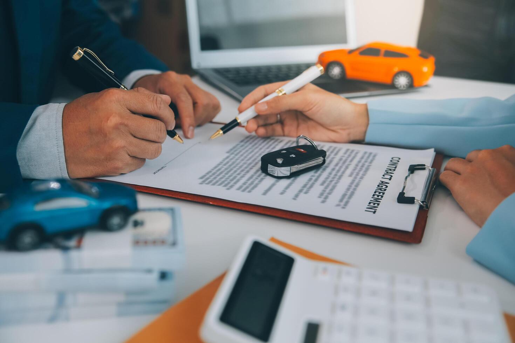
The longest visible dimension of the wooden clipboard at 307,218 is 288 millimeters.
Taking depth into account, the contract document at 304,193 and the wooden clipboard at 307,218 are 38 millimeters apart.
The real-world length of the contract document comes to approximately 310 millimeters.
